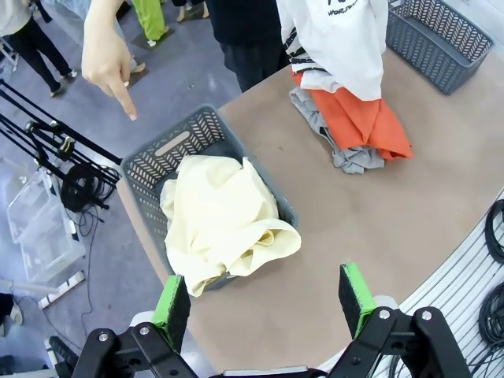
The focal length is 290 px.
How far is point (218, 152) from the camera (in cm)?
63.6
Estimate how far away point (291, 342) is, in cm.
48.0
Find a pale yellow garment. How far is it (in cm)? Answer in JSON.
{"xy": [224, 225], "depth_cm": 46.7}
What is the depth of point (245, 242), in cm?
39.7
